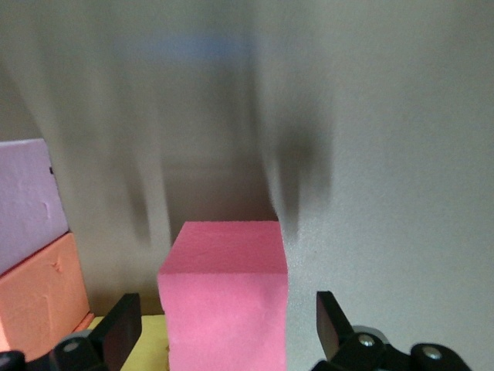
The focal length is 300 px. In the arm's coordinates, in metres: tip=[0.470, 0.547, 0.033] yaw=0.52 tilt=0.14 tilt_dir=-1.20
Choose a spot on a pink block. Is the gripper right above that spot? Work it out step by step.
Pink block: pixel (225, 297)
Where the gripper would land: (229, 295)
Offset right in the image ≈ 0.001 m
Offset up in the image ≈ 0.019 m
Image right, in the arm's axes = (cos(yaw), sin(yaw)) = (cos(0.52), sin(0.52)) = (0.868, 0.497)
Image up, in the arm's axes = (-sin(yaw), cos(yaw)) = (-0.497, 0.868)
Move = offset right · image right + offset up · image up = 0.001 · (0.868, 0.497) + 0.019 · (-0.497, 0.868) = (-0.009, 0.017) m
New position = tip + move = (0.470, 0.547) + (-0.009, 0.017) = (0.461, 0.564) m
Length of the move = √((-0.009)² + 0.017²) = 0.019 m
Lined up (within 0.02 m)? 0.019 < 0.02, so yes
